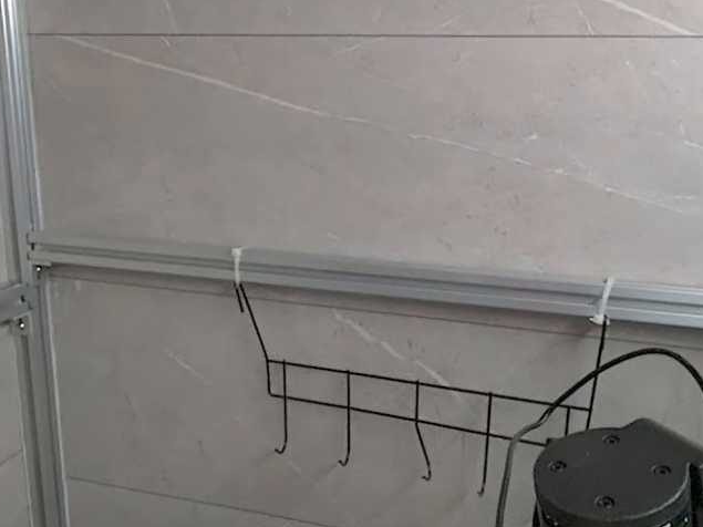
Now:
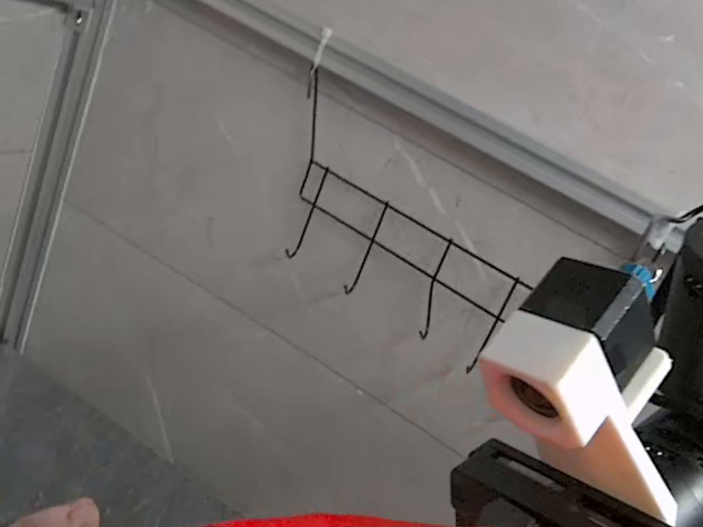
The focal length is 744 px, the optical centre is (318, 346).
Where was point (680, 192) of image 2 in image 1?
[599, 259]
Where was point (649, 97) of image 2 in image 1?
[538, 192]
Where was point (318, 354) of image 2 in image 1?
[341, 524]
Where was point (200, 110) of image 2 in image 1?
[154, 353]
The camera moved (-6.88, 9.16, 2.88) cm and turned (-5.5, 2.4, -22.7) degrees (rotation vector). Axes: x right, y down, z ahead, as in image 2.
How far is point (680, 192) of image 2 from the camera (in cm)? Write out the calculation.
In image 1: (599, 259)
Lens distortion: small, but non-square pixels can throw off triangulation
Depth ≈ 66.7 cm
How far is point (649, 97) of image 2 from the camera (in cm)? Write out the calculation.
In image 1: (538, 192)
Lens distortion: small, but non-square pixels can throw off triangulation
Depth ≈ 66.0 cm
